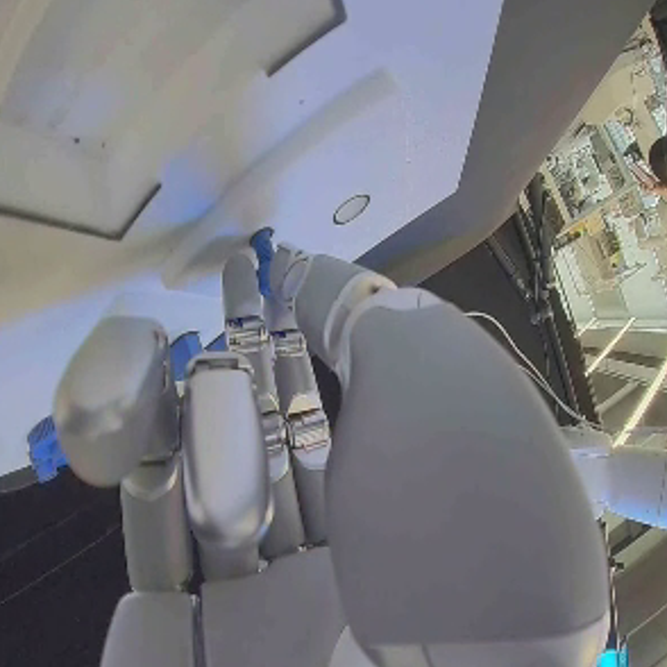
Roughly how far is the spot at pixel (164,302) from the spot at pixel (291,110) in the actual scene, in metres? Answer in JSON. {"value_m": 0.095}
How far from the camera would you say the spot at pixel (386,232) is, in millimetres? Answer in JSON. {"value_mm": 231}
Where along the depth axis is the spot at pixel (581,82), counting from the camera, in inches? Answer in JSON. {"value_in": 5.9}
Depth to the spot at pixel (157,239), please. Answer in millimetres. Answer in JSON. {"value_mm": 100}
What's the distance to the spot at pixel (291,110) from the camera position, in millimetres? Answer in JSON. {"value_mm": 83}
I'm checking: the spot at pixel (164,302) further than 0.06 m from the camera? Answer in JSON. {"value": true}
